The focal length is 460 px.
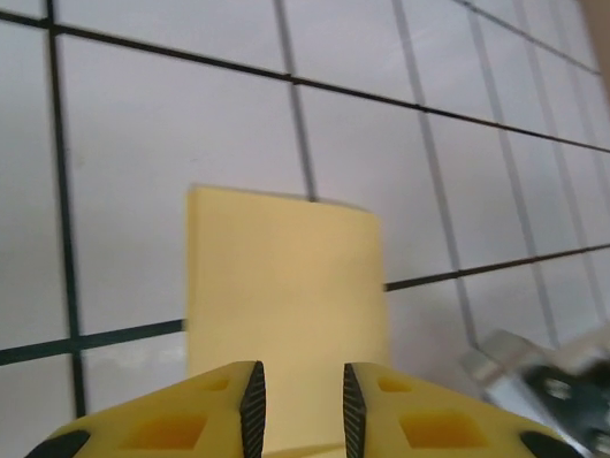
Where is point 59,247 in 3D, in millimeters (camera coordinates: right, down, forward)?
(-72, 6, 131)

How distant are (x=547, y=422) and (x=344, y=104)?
15.9 cm

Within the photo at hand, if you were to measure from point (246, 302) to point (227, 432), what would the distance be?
4.03 inches

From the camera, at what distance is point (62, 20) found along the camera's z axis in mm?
145

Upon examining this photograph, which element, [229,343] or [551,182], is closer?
[229,343]

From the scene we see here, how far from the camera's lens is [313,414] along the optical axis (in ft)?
0.57

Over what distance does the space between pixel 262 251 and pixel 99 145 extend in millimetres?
69

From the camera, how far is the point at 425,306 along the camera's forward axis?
233 mm

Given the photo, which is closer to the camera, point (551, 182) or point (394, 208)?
point (394, 208)

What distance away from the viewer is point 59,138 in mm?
137

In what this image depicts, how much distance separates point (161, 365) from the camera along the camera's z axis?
14.3 centimetres

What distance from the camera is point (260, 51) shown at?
198 mm

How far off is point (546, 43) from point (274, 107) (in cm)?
37.9

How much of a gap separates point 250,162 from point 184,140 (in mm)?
28

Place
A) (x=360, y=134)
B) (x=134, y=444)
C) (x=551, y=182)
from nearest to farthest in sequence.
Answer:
(x=134, y=444) < (x=360, y=134) < (x=551, y=182)

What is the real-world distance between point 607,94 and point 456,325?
48.5 centimetres

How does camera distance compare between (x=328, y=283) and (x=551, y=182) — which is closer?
(x=328, y=283)

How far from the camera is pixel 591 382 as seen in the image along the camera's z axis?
144 mm

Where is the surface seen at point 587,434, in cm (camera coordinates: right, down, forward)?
(8.7, 6.3, 14.1)

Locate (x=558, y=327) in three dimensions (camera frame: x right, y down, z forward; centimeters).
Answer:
(17.9, 6.9, 32.4)

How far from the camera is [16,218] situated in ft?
0.41

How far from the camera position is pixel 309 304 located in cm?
18.5

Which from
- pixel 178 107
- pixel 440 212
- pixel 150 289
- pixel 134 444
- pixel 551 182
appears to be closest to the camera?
pixel 134 444
